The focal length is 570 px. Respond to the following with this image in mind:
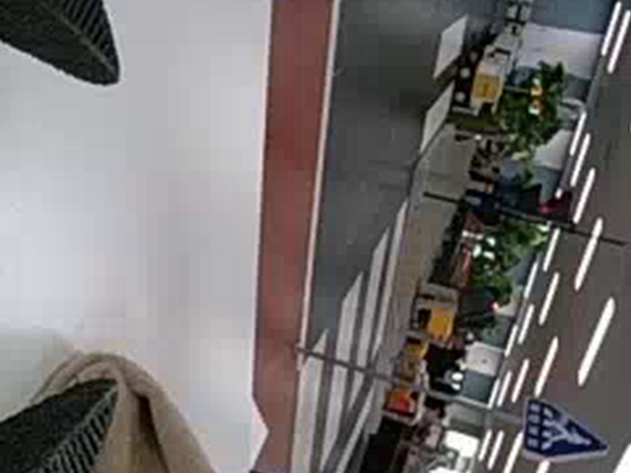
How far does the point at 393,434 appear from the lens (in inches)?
349.59

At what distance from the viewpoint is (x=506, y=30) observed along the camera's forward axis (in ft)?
37.149

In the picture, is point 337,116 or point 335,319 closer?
point 337,116

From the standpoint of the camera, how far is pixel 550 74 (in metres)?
9.585

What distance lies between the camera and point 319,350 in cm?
451.9

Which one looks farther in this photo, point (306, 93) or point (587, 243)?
point (587, 243)

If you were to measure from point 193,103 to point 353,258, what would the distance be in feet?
14.615

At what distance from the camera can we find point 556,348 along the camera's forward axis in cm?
881.2

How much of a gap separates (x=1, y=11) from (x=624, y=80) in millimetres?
11291

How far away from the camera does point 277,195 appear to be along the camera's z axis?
293.1 cm

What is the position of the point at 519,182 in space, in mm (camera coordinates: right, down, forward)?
(3812, -1009, 10428)

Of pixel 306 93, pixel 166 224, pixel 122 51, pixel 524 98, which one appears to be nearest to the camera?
pixel 122 51

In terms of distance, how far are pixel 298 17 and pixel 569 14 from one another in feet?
34.586

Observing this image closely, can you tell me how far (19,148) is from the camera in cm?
27.9

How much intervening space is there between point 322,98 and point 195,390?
9.104ft

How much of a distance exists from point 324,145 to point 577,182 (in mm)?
8946

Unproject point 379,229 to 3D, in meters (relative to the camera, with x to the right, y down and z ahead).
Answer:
(0.637, -0.065, 5.568)

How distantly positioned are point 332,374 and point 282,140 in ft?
9.305

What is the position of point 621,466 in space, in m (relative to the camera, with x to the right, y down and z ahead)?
(2.694, 2.027, 4.842)

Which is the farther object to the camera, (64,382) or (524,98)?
(524,98)

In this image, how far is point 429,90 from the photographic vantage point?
630.1 cm

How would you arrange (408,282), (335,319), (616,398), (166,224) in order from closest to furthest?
(166,224)
(335,319)
(616,398)
(408,282)

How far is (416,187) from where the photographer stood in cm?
683.3
